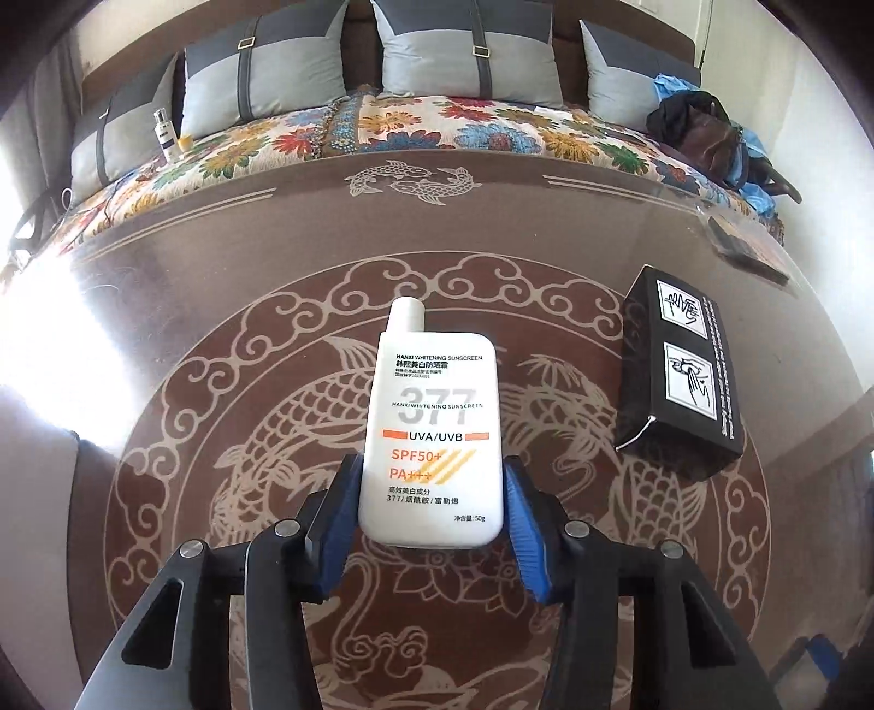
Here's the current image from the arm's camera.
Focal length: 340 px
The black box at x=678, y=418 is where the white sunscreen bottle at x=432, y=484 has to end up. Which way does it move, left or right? right
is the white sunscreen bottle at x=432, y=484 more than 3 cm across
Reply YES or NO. YES
